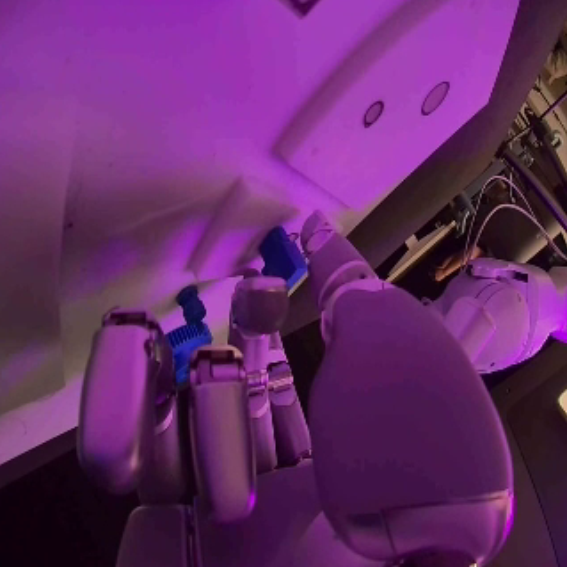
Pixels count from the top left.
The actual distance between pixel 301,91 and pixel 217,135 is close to 1.3 inches.
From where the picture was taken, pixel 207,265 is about 4.6 inches away.
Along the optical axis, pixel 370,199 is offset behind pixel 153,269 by 3.0 inches.
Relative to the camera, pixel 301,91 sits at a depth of 3.1 inches.
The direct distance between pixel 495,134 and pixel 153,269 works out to 18.0 inches.
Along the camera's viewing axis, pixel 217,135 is 3.0 inches out.
